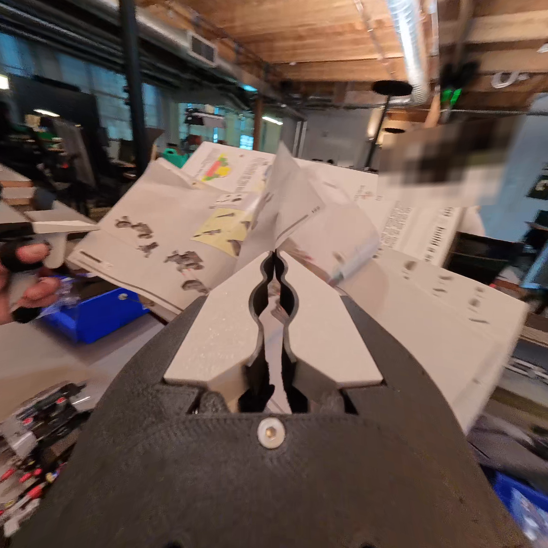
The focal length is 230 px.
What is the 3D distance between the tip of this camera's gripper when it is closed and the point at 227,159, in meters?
0.327

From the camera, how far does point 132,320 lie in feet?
1.678

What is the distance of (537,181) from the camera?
16.058 ft

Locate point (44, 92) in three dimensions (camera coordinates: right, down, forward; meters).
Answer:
(-4.818, -3.805, 4.830)

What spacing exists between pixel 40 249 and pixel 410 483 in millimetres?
410

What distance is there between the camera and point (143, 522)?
0.125 ft

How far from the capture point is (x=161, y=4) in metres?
4.182

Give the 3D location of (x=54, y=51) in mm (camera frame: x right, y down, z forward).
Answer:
(-4661, -4716, 4873)

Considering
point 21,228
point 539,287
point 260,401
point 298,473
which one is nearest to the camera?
point 298,473

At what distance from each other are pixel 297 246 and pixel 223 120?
2.357 meters

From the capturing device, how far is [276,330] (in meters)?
0.229

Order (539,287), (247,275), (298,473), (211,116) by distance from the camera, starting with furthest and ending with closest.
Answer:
1. (211,116)
2. (539,287)
3. (247,275)
4. (298,473)

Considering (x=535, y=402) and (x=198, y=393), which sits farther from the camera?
(x=535, y=402)

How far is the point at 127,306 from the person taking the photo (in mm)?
478

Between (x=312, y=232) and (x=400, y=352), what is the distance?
0.476ft

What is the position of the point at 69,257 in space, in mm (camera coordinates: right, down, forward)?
(-291, -24, 327)

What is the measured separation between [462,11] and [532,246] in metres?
3.181

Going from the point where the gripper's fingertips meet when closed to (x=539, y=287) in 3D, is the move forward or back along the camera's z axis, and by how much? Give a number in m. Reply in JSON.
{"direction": "forward", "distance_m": 0.736}

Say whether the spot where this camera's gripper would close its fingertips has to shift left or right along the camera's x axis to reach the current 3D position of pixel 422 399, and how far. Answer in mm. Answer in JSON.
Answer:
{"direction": "right", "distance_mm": 38}

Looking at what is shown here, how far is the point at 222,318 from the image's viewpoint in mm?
83

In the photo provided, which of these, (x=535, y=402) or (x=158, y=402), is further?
(x=535, y=402)

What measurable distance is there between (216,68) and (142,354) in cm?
667.4

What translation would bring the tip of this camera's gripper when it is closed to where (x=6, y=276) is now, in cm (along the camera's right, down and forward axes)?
(-33.8, 1.8, 13.7)

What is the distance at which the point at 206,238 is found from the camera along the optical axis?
29.5 centimetres

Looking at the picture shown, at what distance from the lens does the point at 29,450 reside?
0.823ft

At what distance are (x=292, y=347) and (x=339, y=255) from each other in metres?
0.162

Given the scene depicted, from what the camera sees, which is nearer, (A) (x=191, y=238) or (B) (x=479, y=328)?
(B) (x=479, y=328)
